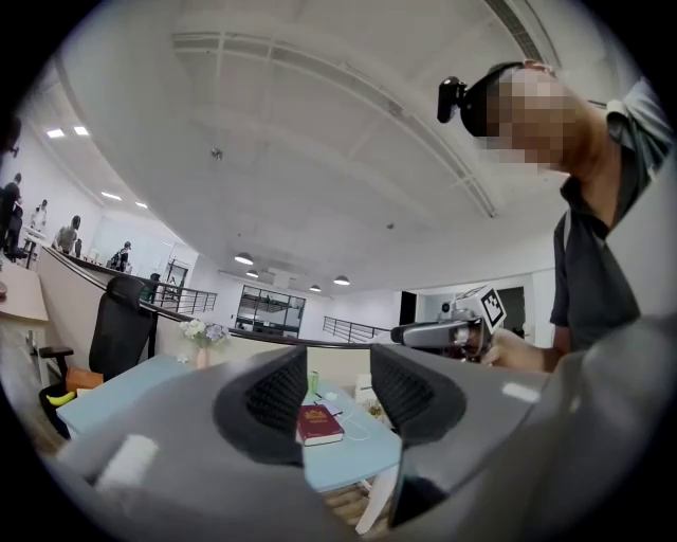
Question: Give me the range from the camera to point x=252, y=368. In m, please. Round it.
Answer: 0.06

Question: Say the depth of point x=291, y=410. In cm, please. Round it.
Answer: 7

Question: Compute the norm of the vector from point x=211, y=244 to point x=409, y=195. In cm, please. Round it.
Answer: 574

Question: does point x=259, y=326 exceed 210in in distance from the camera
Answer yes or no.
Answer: Yes

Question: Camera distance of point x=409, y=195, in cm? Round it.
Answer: 280

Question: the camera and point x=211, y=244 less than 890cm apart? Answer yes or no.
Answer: Yes

